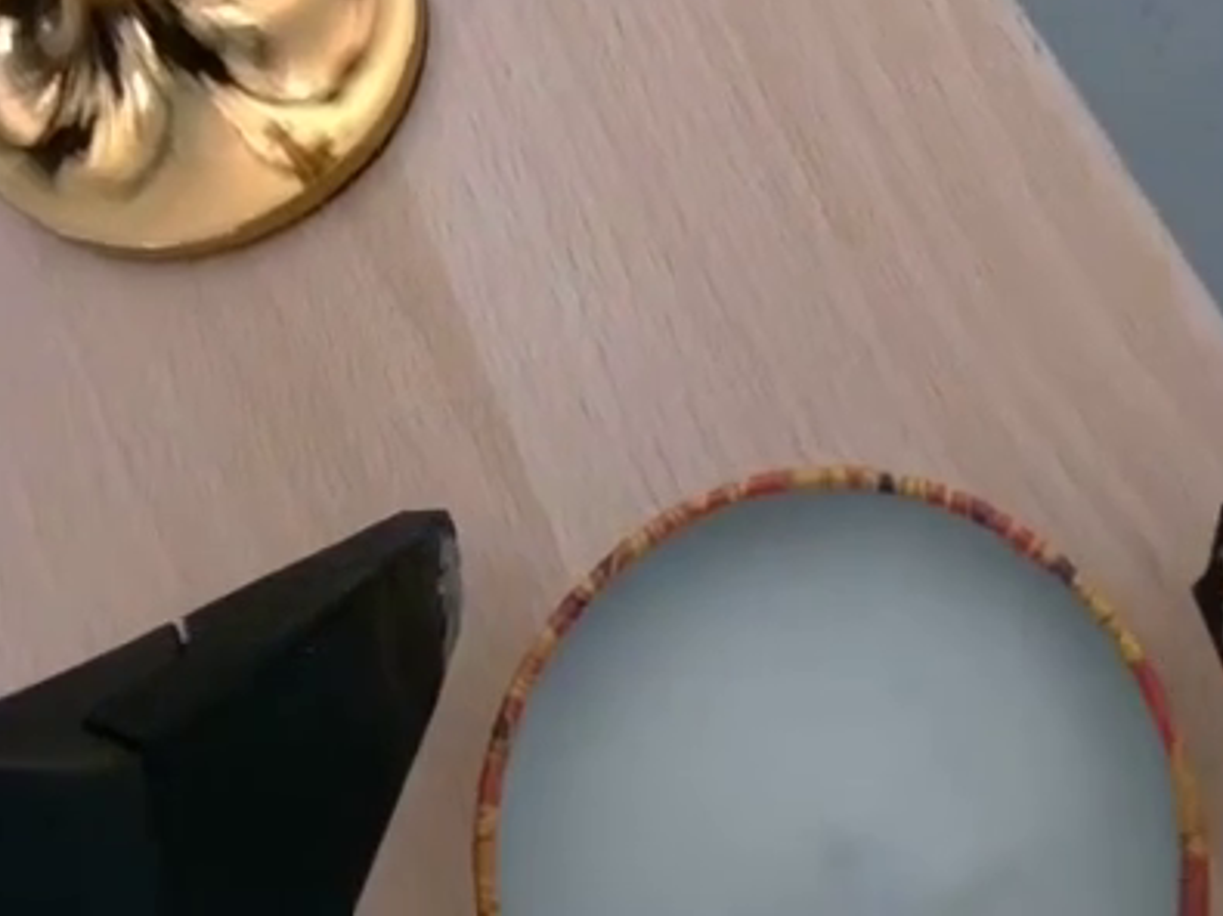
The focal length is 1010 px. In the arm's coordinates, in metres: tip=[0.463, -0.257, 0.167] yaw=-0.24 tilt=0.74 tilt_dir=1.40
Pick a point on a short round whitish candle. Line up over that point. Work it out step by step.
Short round whitish candle: pixel (837, 700)
Where the gripper would land: (829, 539)
Error right in the picture: about -0.001 m
Error up in the picture: about -0.019 m
Picture right, in the arm's axes = (cos(yaw), sin(yaw)) = (cos(-0.24), sin(-0.24)) = (0.971, -0.238)
Picture up, in the arm's axes = (-sin(yaw), cos(yaw)) = (0.238, 0.971)
Move = error right * picture right + error up * picture up = -0.001 * (0.971, -0.238) + (-0.019) * (0.238, 0.971) = (-0.005, -0.018) m
Goal = tip + move = (0.463, -0.257) + (-0.005, -0.018) = (0.458, -0.275) m
Length of the move = sqrt((-0.005)^2 + (-0.018)^2) = 0.019 m
Already lined up (within 0.02 m)? 0.019 < 0.02, so yes
